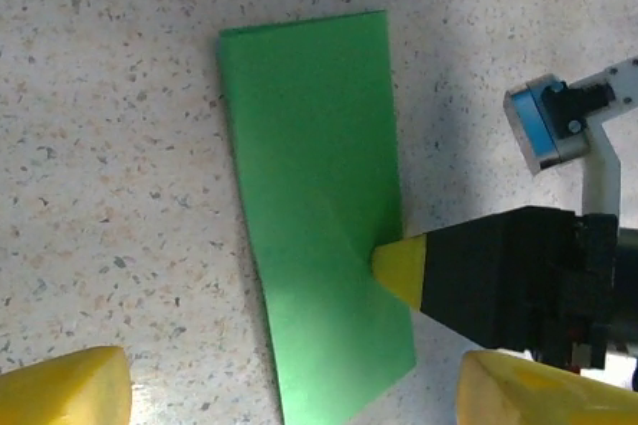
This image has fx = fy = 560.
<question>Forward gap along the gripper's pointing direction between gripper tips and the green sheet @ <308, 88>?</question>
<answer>166 millimetres.</answer>
